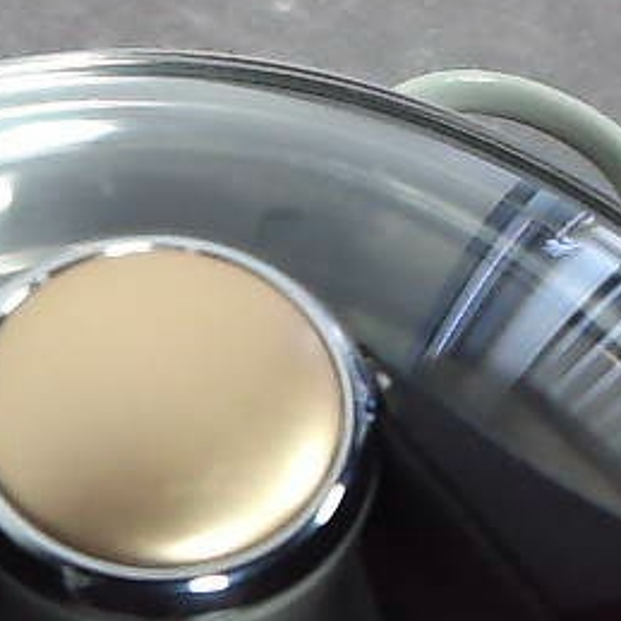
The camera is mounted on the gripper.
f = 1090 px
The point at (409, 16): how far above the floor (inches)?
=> Measured up from the floor, the point at (409, 16) is at 0.0 inches.
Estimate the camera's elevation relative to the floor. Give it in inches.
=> The lens's height over the floor is 11.8 inches.
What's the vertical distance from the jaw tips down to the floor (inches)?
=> The fingertips are 7.2 inches off the floor.
